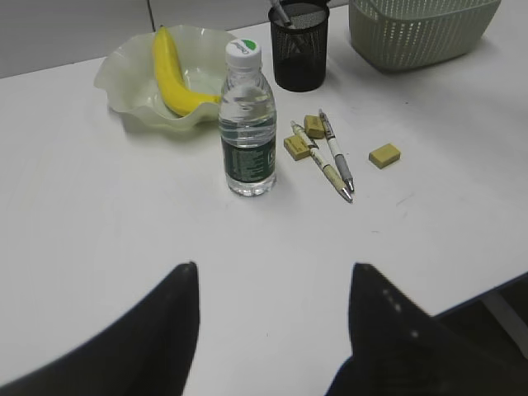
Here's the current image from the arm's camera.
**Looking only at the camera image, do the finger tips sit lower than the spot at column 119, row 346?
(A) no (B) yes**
(A)

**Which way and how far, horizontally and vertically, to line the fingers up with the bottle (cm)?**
1.9 cm to the left, then 0.2 cm up

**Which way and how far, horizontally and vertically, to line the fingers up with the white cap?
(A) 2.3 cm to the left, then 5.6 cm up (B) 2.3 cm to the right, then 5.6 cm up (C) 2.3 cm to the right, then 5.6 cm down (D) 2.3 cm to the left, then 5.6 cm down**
(A)

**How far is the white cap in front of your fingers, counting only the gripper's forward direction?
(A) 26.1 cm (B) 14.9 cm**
(A)

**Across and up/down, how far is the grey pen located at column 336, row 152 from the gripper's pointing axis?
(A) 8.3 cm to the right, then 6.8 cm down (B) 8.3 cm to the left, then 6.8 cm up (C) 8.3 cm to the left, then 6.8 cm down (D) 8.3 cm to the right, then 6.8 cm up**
(A)

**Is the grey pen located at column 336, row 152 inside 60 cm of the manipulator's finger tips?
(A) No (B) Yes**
(B)

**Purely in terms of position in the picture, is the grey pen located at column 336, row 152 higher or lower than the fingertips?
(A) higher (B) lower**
(A)

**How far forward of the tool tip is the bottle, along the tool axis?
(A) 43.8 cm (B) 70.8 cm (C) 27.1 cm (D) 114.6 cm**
(C)

